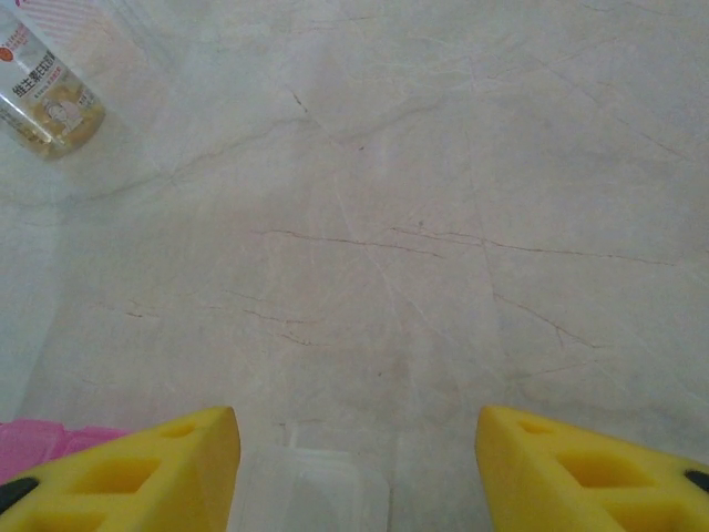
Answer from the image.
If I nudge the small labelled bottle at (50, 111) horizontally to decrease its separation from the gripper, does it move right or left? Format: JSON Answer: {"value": "right"}
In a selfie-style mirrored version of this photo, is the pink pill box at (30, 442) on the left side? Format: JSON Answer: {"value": "no"}
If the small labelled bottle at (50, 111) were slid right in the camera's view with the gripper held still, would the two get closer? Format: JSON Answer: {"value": "yes"}
